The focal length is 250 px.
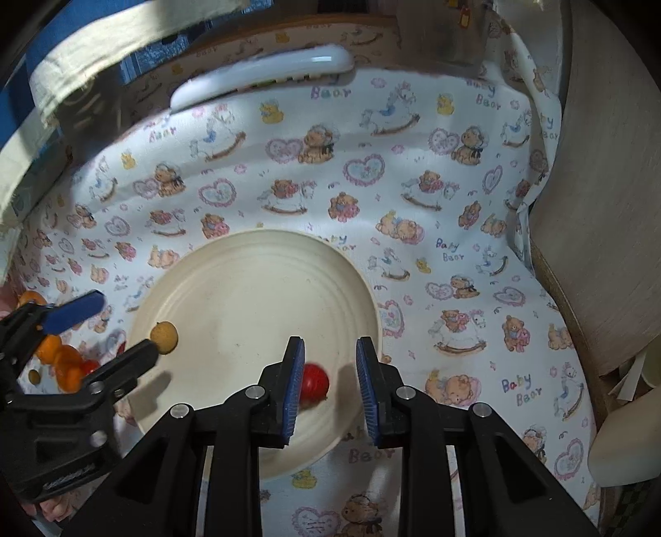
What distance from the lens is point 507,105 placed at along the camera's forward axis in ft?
0.459

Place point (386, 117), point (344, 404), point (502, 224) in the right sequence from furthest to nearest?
point (502, 224)
point (386, 117)
point (344, 404)

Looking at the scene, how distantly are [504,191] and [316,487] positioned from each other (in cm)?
30.6

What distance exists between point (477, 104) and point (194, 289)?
0.951 feet

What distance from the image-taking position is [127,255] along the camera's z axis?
24.1cm

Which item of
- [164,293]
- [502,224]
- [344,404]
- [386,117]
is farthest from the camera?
[502,224]

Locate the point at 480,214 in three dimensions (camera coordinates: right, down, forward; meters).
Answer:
(0.155, -0.067, 0.224)

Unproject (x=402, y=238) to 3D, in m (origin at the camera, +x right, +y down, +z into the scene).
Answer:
(0.072, -0.040, 0.245)

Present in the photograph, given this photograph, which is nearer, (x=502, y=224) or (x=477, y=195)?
(x=477, y=195)

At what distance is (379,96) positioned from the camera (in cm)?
14.4

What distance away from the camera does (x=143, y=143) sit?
0.467 feet

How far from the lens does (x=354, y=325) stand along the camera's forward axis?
0.169 meters

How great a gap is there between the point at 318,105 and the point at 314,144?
3.4 centimetres

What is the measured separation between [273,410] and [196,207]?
209 millimetres

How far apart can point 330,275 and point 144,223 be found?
0.665 feet

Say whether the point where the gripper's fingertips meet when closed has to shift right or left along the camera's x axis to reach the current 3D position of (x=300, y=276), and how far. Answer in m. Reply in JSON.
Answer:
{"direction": "left", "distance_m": 0.025}

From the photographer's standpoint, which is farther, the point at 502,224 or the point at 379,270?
the point at 502,224

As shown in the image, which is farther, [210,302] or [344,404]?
[210,302]

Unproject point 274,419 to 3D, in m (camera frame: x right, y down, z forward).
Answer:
(-0.017, 0.043, 0.068)

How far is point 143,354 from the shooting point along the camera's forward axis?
10.7 cm

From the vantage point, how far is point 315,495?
0.110 meters

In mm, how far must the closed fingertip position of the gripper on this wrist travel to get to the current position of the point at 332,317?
48

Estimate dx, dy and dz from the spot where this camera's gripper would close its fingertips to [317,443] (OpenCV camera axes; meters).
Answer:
(-0.008, 0.053, -0.013)

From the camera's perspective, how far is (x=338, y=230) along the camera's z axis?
24.6 cm

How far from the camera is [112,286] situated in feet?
0.761

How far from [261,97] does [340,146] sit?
0.072 m

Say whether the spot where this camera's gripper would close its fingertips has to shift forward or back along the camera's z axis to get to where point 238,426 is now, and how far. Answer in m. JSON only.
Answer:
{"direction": "back", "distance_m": 0.069}
